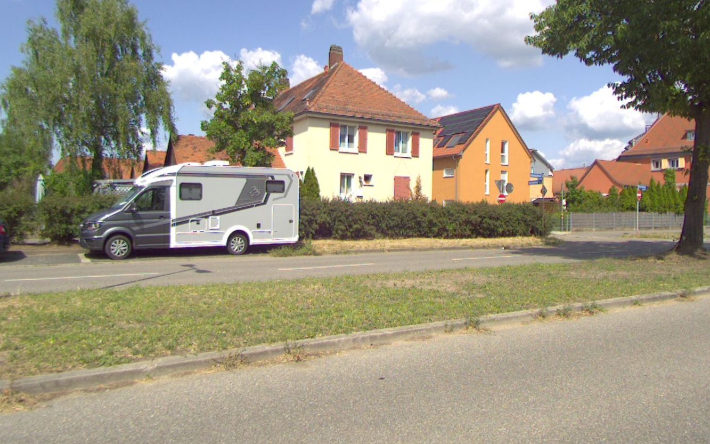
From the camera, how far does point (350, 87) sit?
31.9 meters

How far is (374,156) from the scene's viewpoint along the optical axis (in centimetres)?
3101

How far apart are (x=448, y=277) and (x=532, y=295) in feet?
5.80

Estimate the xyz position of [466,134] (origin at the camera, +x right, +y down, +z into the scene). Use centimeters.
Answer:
(1037, -792, 4907)

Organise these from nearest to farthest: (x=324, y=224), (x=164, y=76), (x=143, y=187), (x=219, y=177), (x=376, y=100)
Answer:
(x=143, y=187), (x=219, y=177), (x=324, y=224), (x=164, y=76), (x=376, y=100)

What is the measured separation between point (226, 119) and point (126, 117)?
10730mm

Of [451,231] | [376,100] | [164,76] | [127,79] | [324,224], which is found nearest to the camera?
[324,224]

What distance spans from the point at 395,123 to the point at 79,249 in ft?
66.6

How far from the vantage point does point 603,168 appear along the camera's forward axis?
153 ft

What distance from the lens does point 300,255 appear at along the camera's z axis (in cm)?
1570

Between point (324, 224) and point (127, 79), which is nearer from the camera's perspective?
point (324, 224)

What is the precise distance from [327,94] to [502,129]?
2659 cm

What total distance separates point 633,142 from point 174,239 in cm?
4880

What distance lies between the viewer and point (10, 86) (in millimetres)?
24786

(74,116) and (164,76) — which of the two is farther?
(164,76)

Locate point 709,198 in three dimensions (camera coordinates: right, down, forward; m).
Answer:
(29.66, -1.94, 45.09)

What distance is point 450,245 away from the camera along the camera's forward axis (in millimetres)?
21191

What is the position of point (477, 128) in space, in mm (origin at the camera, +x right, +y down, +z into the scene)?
(11563, -8498, 49881)

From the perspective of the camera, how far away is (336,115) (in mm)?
29612

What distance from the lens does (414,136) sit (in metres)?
32.3

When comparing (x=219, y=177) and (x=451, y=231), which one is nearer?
(x=219, y=177)

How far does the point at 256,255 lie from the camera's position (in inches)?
620

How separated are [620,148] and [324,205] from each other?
136ft
